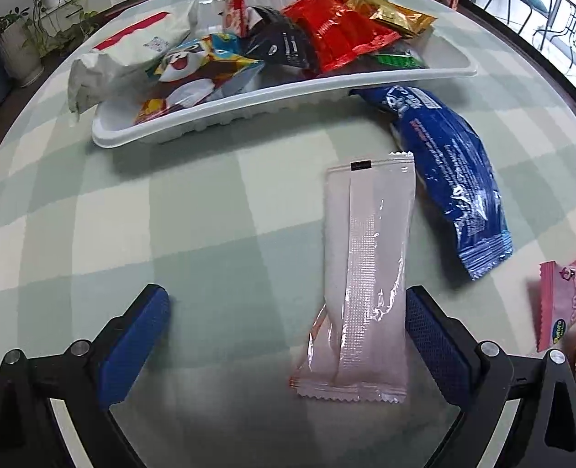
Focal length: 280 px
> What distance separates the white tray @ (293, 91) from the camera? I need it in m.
0.142 m.
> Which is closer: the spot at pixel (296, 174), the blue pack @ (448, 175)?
The blue pack @ (448, 175).
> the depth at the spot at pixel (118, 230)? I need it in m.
0.147 m.
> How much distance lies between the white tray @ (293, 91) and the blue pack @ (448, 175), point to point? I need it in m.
0.097 m.
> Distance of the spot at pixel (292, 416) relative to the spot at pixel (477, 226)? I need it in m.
0.128 m.
